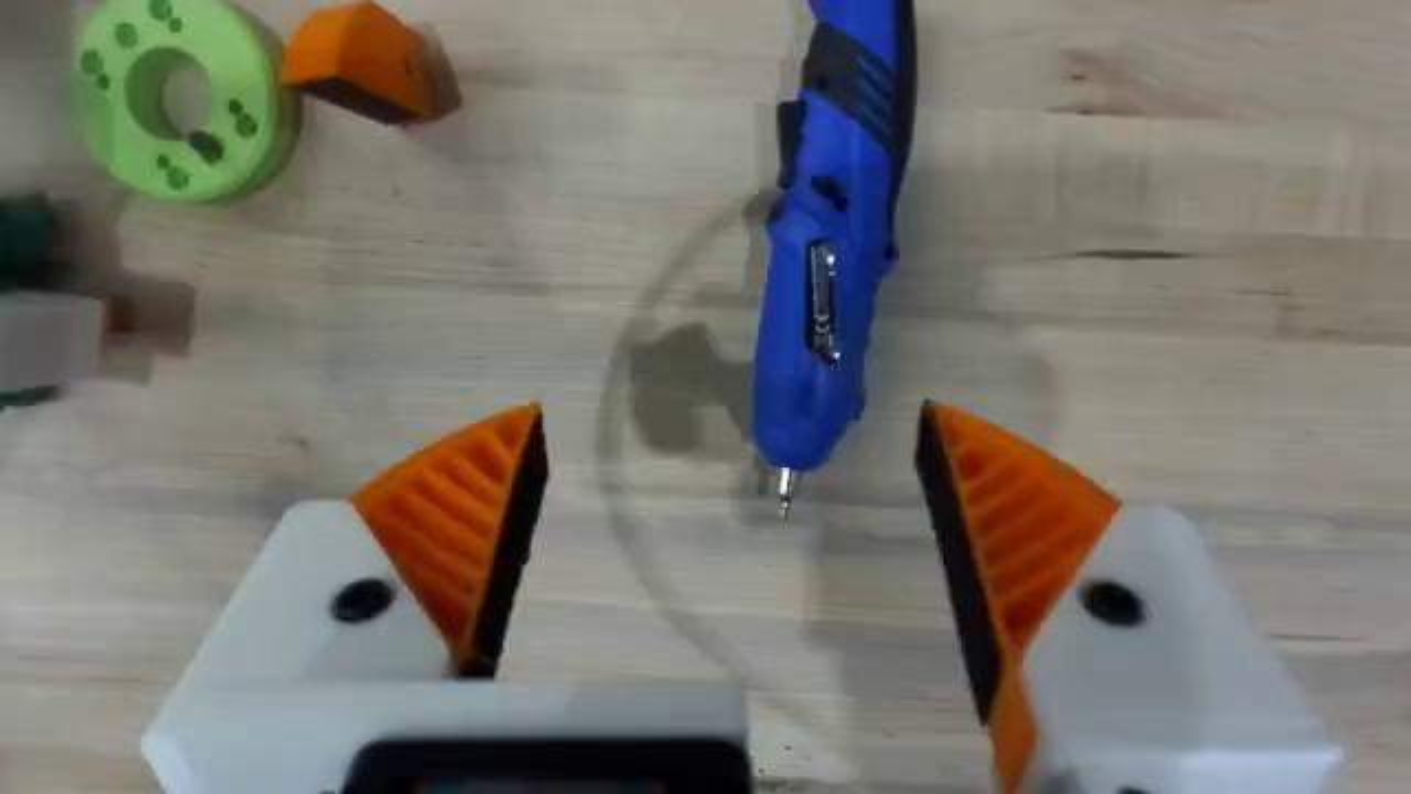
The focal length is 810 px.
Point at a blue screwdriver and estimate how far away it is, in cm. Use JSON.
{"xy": [849, 117], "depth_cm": 31.3}
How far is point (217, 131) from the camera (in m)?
0.34
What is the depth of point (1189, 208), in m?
0.35
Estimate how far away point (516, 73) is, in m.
0.35
